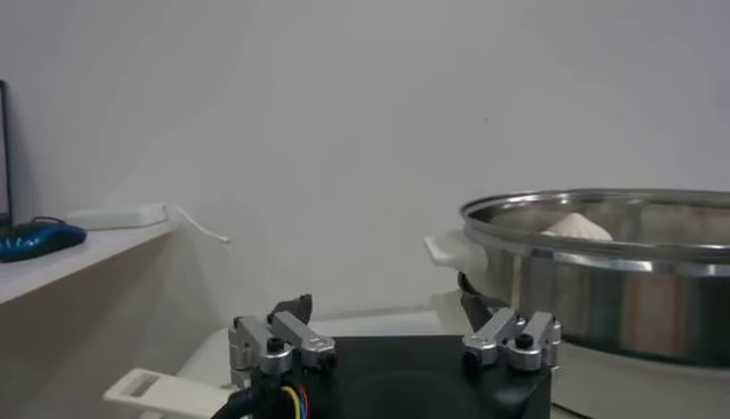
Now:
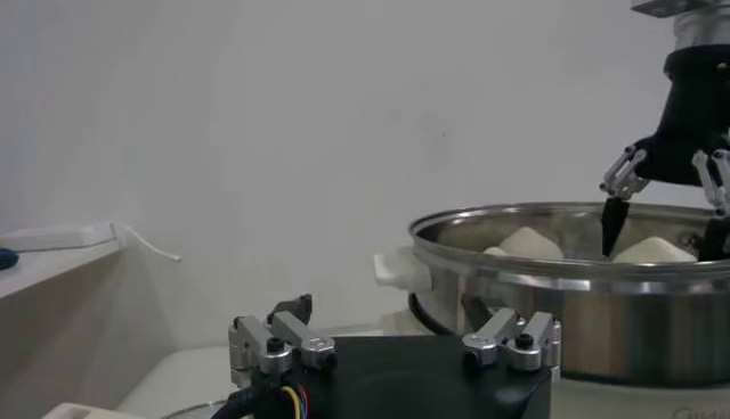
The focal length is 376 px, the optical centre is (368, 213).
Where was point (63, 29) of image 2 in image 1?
[122, 20]
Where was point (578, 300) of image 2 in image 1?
[639, 280]
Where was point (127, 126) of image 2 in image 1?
[179, 113]
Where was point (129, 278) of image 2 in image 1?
[180, 257]
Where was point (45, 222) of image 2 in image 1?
[105, 203]
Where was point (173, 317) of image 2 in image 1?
[221, 294]
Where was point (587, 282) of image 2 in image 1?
[648, 263]
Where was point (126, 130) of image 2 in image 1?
[178, 116]
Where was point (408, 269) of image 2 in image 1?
[464, 250]
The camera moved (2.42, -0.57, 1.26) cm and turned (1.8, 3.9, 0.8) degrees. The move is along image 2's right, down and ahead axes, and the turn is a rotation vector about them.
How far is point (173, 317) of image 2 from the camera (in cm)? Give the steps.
In image 1: (221, 294)
Lens distortion: small
Corrected for the turn = (221, 294) rotated by (-1.8, -3.9, -0.8) degrees = (191, 311)
Shift in x = 191 − 173 = 18 px
Pixels from centre = 191 − 368 = -177 px
Depth = (focal length × move right − pixels from centre × move ahead) ÷ shift = (376 × 2.42 − (-177) × 1.26) ÷ 18 = (909.92 − (-223.02)) ÷ 18 = 1132.94 ÷ 18 = 62.9 cm
